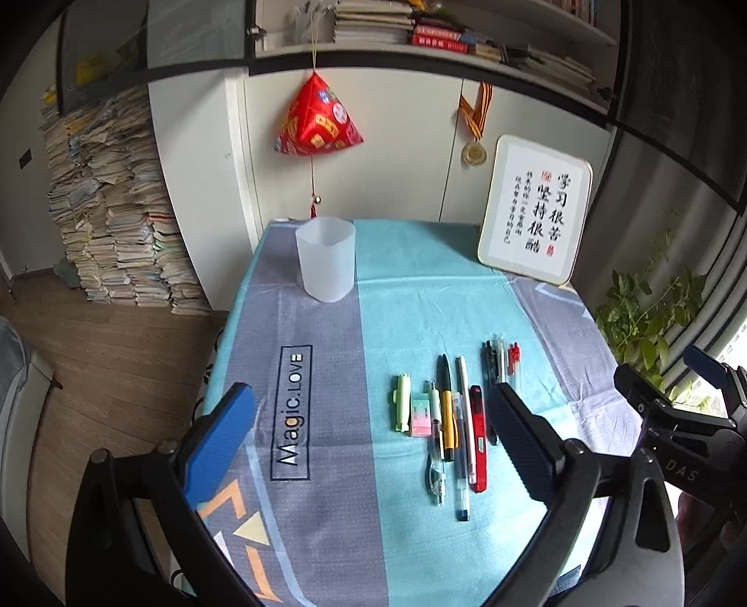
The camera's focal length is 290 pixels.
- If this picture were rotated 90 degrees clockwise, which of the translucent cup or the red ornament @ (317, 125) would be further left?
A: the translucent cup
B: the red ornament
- A: the translucent cup
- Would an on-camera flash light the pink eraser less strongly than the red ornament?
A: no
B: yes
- A: no
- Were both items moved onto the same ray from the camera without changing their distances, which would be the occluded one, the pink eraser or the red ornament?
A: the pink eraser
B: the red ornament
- B: the red ornament
